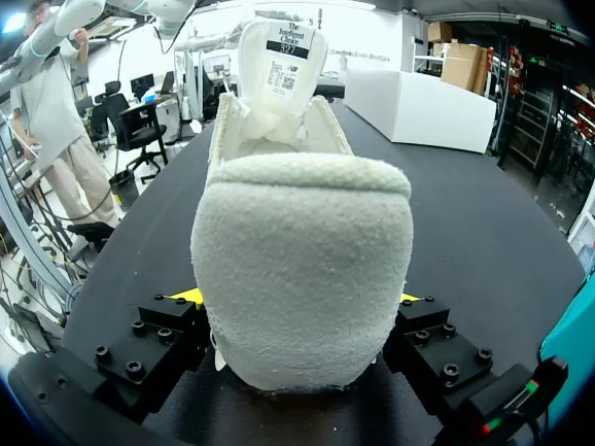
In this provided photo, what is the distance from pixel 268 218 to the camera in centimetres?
4.8

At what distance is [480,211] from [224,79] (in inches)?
176.02

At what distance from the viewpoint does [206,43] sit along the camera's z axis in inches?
46.44

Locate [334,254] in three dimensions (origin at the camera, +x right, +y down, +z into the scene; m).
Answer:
(0.008, 0.007, 0.049)

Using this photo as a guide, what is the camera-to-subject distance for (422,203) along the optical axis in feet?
0.740

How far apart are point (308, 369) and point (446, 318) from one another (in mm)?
60

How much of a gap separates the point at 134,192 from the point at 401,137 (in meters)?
1.832

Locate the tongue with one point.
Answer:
(279, 68)

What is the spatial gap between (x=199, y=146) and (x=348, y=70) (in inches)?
19.73

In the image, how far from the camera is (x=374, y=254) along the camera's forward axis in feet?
0.165

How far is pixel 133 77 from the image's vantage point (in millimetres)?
2895

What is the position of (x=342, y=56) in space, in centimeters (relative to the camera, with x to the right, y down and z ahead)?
(80.5, -292.2, 296.0)

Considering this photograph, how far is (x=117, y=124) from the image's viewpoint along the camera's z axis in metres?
1.302

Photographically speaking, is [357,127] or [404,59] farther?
[404,59]

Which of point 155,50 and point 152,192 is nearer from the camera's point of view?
point 152,192

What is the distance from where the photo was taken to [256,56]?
120 mm

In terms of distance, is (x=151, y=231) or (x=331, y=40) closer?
(x=151, y=231)

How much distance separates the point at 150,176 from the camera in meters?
1.691
